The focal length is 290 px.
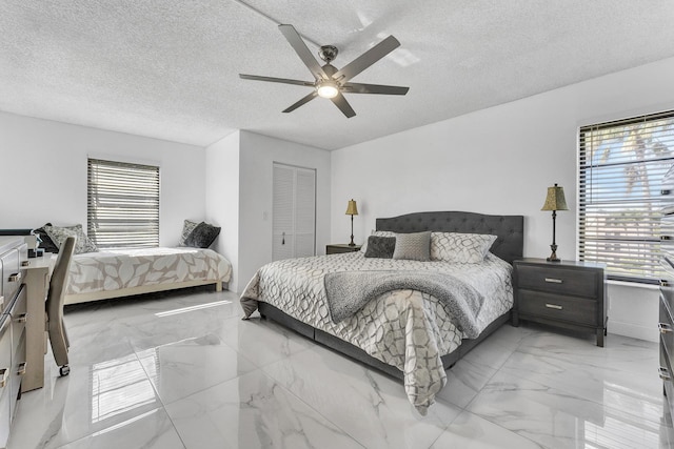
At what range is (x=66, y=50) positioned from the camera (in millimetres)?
2391

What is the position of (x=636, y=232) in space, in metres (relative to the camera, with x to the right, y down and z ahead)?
(2.76, 0.08, 2.69)

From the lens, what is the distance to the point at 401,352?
1823 millimetres

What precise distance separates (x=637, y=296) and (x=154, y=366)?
13.7ft

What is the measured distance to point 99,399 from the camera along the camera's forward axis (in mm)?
1790

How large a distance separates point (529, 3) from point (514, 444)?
257cm

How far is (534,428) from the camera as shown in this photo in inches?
60.2

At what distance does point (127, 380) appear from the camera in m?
2.01

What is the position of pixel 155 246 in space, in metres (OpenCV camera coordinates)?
(-3.08, 0.38, 4.96)

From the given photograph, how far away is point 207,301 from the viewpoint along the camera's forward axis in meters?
4.02

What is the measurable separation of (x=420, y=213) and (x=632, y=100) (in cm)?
233

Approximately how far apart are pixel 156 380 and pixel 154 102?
300 cm

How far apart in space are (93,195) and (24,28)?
2.89m

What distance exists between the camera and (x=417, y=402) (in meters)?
1.61

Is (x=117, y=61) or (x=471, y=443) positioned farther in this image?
(x=117, y=61)

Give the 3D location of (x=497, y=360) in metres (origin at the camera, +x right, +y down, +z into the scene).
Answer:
(1.26, 1.06, 2.29)

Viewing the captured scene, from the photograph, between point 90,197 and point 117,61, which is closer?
point 117,61

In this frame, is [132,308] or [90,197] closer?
[132,308]

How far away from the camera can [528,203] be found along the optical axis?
10.9 ft

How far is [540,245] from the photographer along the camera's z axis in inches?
127

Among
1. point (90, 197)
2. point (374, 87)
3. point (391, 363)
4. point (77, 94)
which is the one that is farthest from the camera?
point (90, 197)

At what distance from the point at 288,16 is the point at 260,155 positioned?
280cm

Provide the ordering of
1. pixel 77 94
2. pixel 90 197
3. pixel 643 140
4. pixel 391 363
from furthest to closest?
pixel 90 197, pixel 77 94, pixel 643 140, pixel 391 363
